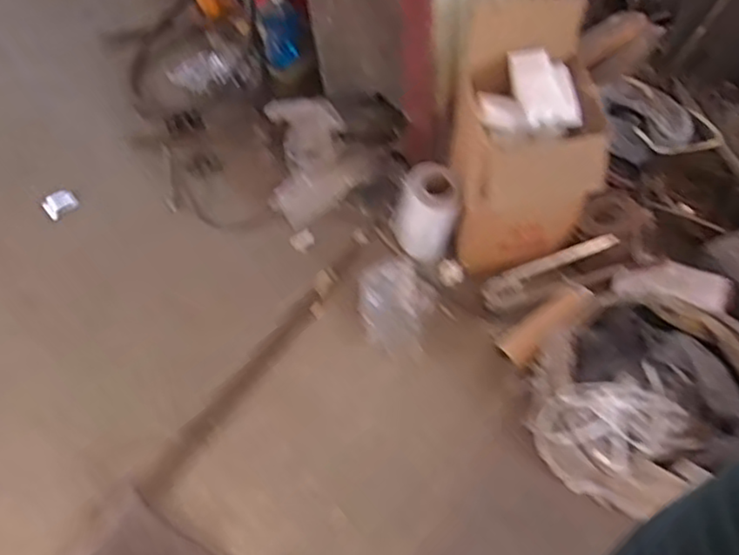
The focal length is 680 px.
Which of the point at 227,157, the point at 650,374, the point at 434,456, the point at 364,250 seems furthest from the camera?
the point at 227,157

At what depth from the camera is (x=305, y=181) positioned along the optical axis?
5.916ft

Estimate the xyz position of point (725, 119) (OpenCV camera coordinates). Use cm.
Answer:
(106.0, -46.3, 182.9)

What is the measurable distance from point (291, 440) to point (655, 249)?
1015mm

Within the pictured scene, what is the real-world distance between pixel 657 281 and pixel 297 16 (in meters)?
1.285

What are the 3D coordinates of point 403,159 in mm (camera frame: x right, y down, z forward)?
(98, -328, 1838)

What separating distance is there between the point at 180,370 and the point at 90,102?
3.193ft

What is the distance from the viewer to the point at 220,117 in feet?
6.758

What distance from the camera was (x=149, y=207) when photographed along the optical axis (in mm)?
1946

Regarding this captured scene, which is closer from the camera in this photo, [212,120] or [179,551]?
[179,551]

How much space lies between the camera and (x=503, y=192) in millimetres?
1545

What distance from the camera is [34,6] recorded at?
90.48 inches

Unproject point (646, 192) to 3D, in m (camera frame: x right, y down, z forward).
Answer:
(0.763, -0.230, 1.754)

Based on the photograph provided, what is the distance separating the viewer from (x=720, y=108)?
1844 millimetres

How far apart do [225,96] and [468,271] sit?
922 mm

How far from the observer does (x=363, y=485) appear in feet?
5.047

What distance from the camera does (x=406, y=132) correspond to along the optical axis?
5.869 feet

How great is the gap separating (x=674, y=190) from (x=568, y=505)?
928mm

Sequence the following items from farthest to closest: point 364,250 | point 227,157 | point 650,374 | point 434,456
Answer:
point 227,157 > point 364,250 > point 434,456 > point 650,374

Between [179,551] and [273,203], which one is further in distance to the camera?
[273,203]

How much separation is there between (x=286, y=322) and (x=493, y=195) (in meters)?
0.572

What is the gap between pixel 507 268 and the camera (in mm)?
1712

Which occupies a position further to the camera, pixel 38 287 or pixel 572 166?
pixel 38 287
